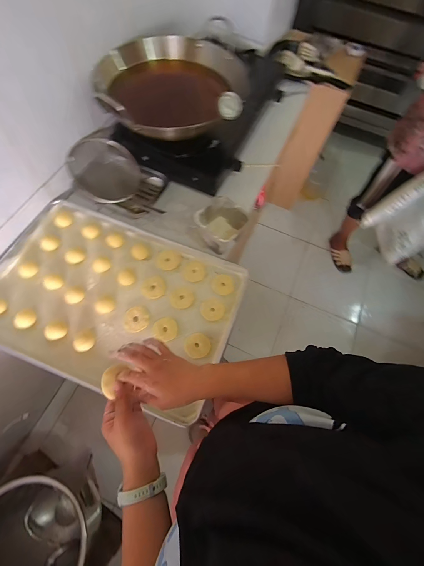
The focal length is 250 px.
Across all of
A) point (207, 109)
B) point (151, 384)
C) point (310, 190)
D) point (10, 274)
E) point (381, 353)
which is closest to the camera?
point (151, 384)

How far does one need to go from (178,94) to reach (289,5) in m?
1.02

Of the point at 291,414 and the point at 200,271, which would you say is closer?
the point at 291,414

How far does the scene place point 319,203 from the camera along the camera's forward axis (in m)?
1.60

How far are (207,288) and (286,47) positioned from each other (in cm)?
121.4

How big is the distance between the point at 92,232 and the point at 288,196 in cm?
128.0

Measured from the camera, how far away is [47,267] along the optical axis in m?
0.65

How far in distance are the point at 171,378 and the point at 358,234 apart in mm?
1478

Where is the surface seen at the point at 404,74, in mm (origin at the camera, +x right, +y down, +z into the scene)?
(1170, -1264, 1544)

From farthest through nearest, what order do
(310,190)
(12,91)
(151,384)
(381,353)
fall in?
(310,190)
(381,353)
(12,91)
(151,384)

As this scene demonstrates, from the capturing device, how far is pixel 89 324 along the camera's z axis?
60.2cm

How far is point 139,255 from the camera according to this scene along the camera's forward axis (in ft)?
2.23

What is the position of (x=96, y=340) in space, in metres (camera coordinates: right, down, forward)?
(-0.268, 0.134, 0.592)

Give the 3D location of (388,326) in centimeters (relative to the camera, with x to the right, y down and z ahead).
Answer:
(96.7, 23.8, 139.8)

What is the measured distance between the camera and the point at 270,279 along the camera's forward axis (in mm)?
1725

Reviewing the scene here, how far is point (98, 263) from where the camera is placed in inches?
25.77

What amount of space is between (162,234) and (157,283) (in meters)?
0.14

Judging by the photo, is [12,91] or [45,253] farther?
[45,253]

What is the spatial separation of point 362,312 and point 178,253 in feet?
4.11

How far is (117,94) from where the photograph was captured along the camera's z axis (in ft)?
2.24

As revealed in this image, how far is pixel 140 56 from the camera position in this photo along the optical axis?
65.8 centimetres

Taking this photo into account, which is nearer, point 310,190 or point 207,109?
point 207,109

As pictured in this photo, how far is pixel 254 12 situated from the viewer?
3.251ft
